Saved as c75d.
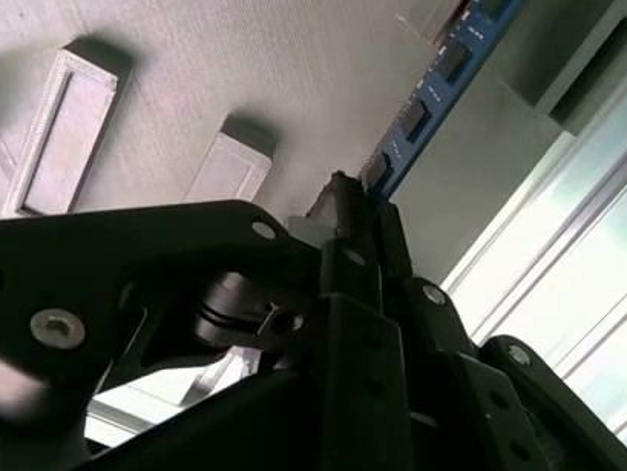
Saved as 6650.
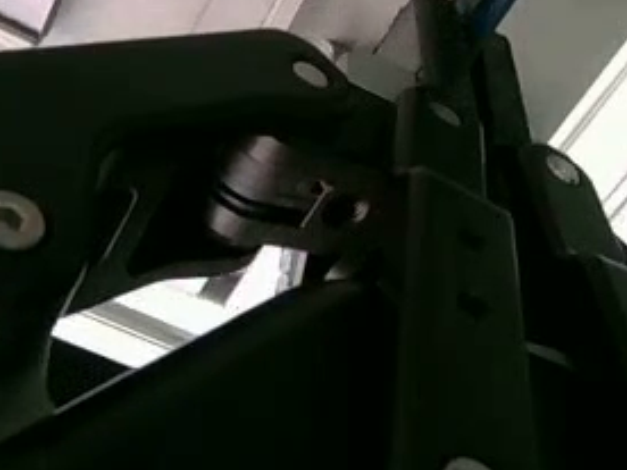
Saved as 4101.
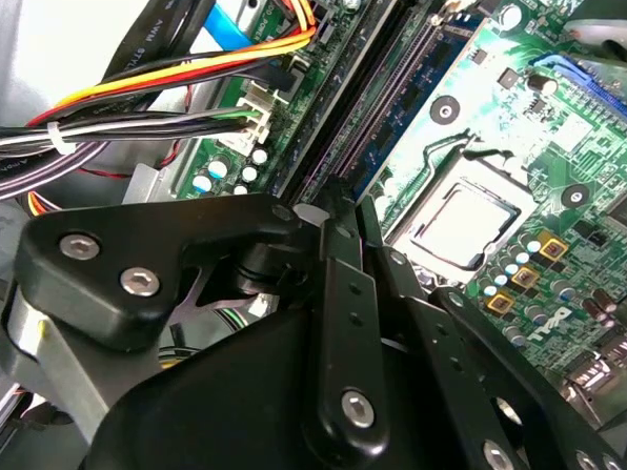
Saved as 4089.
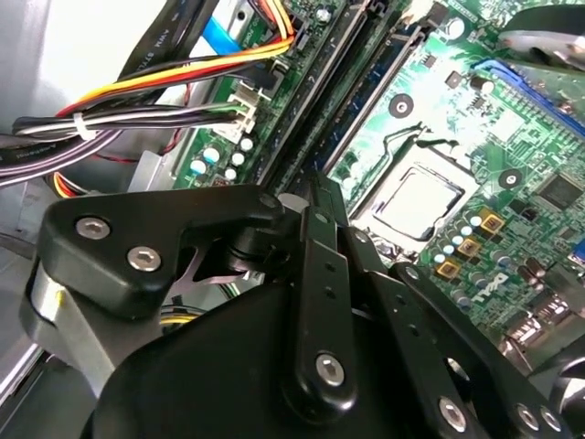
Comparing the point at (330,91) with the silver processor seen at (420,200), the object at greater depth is the silver processor seen at (420,200).
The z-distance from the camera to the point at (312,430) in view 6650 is 0.07 m.
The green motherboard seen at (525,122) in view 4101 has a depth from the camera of 0.17 m.
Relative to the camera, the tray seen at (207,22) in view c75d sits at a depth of 0.17 m.
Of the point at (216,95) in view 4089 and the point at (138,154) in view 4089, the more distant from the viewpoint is the point at (138,154) in view 4089.
